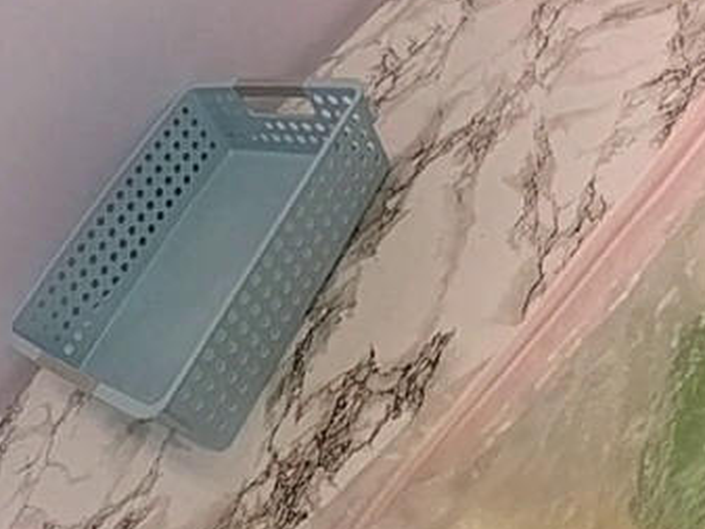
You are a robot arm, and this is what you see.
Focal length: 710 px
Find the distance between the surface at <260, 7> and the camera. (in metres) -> That's 0.667 m.
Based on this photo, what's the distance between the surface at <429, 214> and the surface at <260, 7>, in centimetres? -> Somewhere around 29.6 cm.
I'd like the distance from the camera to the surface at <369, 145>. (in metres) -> Estimated at 0.541 m.
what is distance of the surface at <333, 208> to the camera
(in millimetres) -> It's about 519 mm away.
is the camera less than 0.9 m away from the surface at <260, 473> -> yep
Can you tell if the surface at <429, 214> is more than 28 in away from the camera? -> nope
